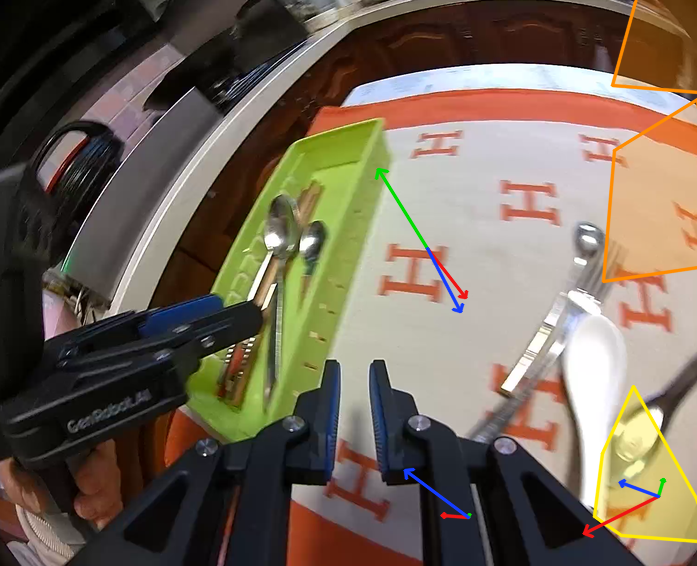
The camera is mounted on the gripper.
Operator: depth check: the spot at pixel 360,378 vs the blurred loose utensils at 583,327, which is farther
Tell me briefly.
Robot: Looks like the spot at pixel 360,378.
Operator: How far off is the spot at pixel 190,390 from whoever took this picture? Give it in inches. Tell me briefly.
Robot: Close to 8.3 in.
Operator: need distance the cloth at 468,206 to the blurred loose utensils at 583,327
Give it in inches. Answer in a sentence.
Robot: I get 5.0 in.
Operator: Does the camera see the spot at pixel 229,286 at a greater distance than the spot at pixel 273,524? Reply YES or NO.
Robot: YES
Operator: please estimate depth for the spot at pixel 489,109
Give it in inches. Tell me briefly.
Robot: Somewhere near 9.6 in.
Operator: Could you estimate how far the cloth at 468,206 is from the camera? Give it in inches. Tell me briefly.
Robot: Roughly 8.0 in.
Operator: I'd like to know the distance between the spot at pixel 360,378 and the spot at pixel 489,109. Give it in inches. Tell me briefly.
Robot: 12.1 in or so.
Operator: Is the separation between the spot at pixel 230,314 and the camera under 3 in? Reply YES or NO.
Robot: NO
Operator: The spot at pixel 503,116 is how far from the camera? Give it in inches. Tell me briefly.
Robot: Around 9.1 in.
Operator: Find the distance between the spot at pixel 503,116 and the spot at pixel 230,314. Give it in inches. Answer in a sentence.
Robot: I'd say 12.4 in.
